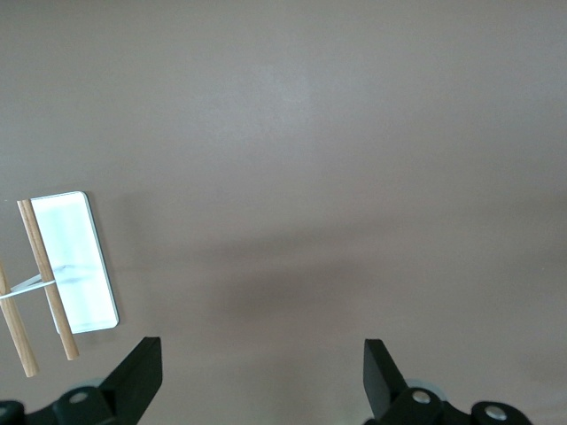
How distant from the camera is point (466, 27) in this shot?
0.522 metres

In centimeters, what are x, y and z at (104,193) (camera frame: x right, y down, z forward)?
(-29.6, -3.7, 55.8)

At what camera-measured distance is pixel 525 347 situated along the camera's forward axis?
62.1 centimetres

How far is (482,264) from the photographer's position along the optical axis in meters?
0.591

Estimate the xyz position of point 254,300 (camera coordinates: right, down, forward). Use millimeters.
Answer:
(-55, 146, 596)

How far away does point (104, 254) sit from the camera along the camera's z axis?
1.892ft

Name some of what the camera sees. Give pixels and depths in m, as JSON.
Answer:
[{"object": "rack", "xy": [78, 263], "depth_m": 0.572}]

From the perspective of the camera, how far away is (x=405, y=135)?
0.549 metres

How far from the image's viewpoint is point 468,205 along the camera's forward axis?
57.2cm

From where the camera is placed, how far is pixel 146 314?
0.597m

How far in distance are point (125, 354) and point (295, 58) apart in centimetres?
58.2

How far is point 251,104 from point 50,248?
1.340 feet

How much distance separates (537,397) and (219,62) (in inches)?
32.33

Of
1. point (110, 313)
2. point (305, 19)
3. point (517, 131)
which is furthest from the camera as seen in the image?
point (110, 313)

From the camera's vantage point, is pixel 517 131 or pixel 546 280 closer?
pixel 517 131

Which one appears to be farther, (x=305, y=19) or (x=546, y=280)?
(x=546, y=280)

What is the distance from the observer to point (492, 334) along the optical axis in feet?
2.019

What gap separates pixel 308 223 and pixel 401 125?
217mm
